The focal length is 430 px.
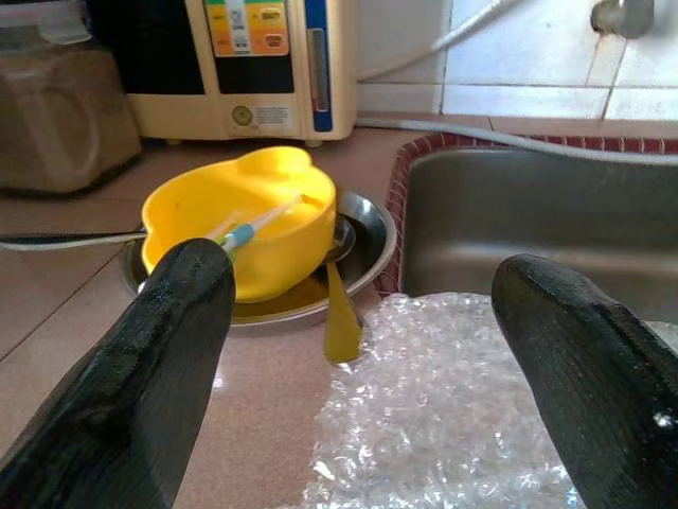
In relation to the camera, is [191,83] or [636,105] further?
[636,105]

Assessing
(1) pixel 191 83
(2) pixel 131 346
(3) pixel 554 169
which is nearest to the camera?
(2) pixel 131 346

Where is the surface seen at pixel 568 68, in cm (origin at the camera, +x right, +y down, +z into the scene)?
(25.9, -21.3, 48.7)

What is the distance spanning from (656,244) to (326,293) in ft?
1.454

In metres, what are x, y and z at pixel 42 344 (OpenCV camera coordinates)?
(-0.165, 0.050, 0.233)

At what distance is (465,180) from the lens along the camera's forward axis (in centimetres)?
47.3

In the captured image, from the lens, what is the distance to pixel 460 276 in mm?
499

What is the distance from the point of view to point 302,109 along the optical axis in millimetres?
395

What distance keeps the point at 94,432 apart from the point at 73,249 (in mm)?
303

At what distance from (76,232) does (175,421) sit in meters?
0.317

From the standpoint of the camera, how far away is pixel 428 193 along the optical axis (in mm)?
467

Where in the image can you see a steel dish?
(367, 239)

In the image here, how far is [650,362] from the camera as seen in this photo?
6.1cm

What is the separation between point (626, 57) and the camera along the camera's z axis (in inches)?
18.60

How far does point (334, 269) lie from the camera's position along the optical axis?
23.7 centimetres

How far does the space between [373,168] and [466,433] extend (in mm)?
307

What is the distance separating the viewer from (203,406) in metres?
0.082
